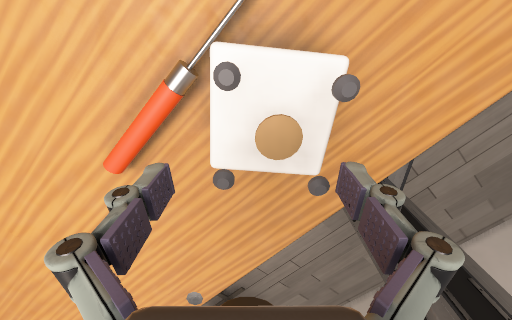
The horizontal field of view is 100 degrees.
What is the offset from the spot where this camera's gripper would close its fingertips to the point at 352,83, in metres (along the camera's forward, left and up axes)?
(-0.001, -0.063, 0.060)

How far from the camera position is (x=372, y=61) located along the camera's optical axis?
265 mm

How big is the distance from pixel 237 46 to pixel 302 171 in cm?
13.5

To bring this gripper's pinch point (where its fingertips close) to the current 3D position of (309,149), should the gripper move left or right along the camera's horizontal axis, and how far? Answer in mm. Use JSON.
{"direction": "right", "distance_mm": 55}

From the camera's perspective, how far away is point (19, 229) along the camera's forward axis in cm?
37.7

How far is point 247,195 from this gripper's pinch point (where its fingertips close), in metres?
0.220

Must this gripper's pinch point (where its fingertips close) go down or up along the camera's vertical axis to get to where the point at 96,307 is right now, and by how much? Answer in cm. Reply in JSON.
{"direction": "down", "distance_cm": 3.4}

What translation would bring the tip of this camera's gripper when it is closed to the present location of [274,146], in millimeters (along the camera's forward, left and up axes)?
(22, -15, 21)

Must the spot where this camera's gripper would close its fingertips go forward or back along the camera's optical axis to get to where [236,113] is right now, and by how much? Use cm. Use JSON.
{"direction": "forward", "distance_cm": 6.0}

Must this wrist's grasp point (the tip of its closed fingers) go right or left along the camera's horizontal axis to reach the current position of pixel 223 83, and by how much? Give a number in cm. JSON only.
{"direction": "left", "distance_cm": 2.0}

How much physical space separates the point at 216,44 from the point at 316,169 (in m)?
0.152

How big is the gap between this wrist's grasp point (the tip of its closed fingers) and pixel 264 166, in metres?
0.088

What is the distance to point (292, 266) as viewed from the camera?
5.150 ft

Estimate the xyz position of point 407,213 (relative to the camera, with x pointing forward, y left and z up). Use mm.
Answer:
(711, -500, -176)

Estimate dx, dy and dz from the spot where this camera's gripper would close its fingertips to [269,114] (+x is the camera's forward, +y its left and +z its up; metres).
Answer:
(0.061, -0.013, 0.053)

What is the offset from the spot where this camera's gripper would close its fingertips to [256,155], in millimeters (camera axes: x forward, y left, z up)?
(81, -1, 15)

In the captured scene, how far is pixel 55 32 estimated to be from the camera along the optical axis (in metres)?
0.244

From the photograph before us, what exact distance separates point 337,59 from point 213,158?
14.5cm

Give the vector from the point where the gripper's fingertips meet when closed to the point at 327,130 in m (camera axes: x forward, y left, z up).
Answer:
(0.070, -0.070, 0.040)

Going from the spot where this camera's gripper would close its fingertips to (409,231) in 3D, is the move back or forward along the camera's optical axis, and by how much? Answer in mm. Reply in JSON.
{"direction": "back", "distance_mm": 53}
